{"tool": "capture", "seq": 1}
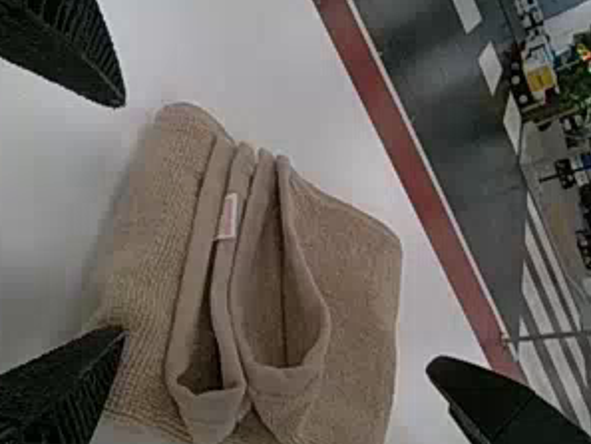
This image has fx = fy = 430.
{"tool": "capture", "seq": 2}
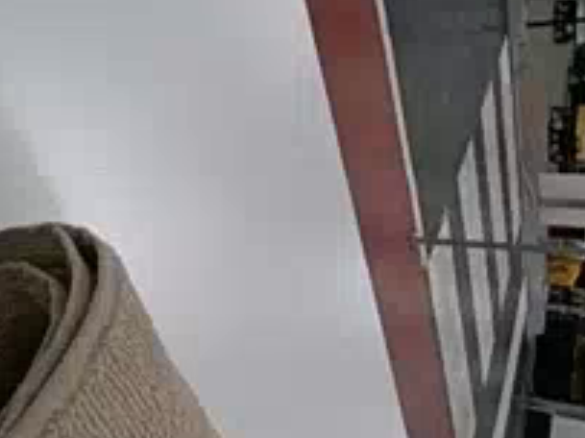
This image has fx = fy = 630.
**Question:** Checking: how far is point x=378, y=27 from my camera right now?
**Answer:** 3.04 meters

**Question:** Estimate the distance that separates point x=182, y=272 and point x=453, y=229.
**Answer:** 4.38 meters

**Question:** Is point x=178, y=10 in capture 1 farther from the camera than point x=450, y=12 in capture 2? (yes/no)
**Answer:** no

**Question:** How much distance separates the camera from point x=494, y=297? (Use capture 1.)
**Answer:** 3.50 meters

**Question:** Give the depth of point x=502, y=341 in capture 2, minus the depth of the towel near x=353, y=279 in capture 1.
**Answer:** 6.26 meters

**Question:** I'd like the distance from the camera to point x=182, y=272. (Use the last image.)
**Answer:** 0.31 meters

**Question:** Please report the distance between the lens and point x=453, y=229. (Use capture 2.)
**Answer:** 4.54 meters

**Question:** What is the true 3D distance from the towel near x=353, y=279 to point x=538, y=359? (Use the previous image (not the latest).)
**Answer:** 4.57 meters

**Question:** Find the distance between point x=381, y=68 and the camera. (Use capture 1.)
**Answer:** 2.93 meters

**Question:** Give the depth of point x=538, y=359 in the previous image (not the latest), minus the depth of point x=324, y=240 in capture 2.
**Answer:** 3.60 meters

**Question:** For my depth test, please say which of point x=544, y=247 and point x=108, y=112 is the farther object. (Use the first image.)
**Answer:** point x=544, y=247

